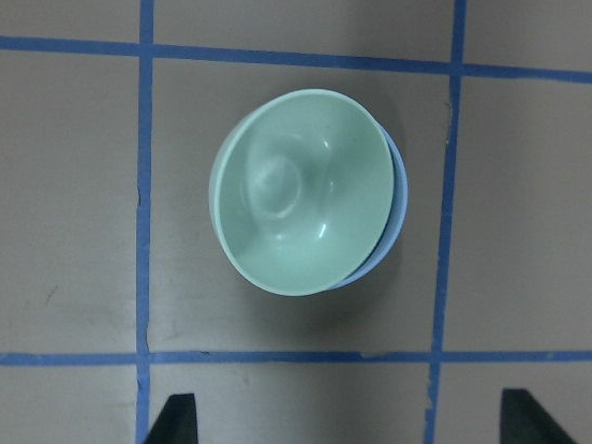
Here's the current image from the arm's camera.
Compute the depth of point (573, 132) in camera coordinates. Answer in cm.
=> About 40.9 cm.
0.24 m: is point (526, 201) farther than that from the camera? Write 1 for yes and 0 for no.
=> 1
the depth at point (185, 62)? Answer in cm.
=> About 38.0 cm.
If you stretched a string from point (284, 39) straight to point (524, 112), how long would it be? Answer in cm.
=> About 20.4 cm.
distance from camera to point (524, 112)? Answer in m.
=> About 0.404 m.
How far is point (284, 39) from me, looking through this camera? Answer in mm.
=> About 384 mm.
